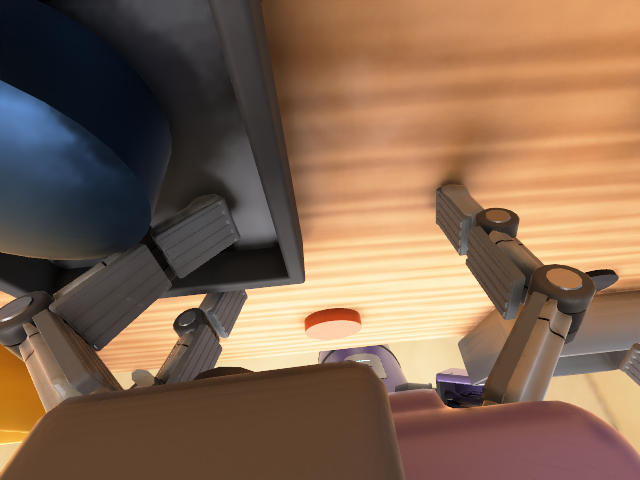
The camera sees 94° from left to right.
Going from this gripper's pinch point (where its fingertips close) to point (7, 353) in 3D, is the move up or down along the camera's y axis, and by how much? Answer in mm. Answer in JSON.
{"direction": "down", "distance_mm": 94}

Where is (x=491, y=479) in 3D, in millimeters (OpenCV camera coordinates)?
(19, 26, 33)

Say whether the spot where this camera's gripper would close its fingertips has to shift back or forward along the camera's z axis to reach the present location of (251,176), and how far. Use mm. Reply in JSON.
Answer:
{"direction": "back", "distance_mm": 35}

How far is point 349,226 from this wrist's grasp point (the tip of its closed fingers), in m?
0.02

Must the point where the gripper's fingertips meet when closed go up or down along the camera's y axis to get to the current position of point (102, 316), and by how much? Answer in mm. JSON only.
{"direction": "down", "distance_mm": 28}

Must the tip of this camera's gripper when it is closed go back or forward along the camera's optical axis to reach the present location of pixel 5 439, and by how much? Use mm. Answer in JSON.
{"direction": "forward", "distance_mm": 147}

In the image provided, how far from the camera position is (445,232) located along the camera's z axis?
14.3 centimetres

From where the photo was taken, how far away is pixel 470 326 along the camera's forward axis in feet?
1.11

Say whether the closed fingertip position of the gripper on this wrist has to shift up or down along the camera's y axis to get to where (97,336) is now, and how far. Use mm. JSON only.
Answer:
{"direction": "down", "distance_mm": 34}

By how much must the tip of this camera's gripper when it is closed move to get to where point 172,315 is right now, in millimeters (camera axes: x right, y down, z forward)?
(-118, 65, 87)

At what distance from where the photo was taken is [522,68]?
0.334 ft

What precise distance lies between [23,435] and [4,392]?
12.0 centimetres

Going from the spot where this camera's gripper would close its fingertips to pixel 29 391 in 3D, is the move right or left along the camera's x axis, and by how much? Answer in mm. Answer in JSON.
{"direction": "left", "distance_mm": 241}

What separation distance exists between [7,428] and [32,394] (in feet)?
0.09

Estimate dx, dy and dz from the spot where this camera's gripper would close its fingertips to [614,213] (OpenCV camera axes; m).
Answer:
(0.175, -0.011, 0.025)

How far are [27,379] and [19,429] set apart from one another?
0.04 m

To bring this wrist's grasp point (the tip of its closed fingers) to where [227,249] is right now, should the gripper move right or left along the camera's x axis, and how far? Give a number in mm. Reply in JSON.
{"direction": "left", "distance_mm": 48}

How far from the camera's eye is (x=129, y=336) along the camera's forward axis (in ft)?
0.88

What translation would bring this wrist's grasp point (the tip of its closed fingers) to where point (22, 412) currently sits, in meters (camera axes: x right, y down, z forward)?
(-0.240, 0.144, 0.089)

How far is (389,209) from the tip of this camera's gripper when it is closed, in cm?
3.8
